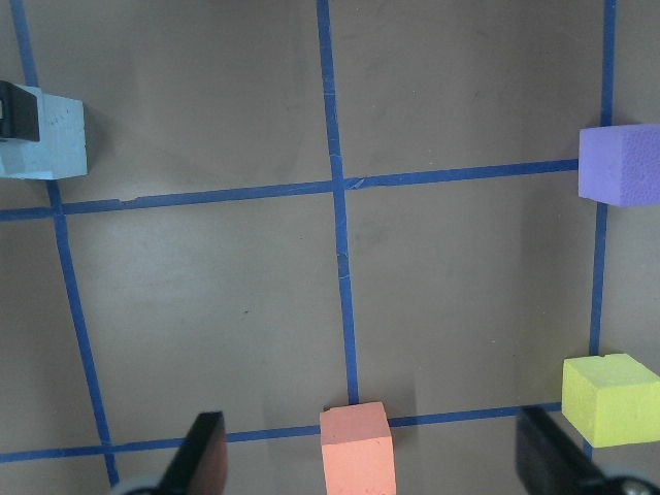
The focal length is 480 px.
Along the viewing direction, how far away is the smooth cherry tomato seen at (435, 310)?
I can't find the smooth cherry tomato in this picture.
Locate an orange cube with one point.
(357, 443)
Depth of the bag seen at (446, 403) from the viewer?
I don't see any bag in this image.
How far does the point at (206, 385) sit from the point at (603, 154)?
About 40.0 cm
